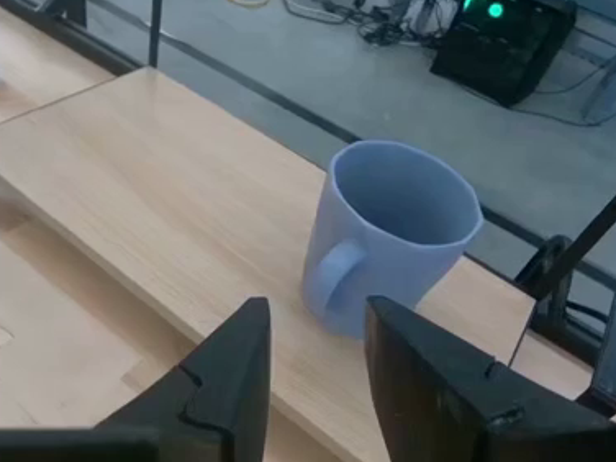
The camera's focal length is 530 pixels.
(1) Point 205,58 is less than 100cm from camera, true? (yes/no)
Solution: No
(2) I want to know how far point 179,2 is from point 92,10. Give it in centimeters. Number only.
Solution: 46.2
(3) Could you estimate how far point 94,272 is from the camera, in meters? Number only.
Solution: 0.379
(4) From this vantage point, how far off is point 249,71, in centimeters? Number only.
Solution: 234.8
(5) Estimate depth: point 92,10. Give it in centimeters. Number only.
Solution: 242.3
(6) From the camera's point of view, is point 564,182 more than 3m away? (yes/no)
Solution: No
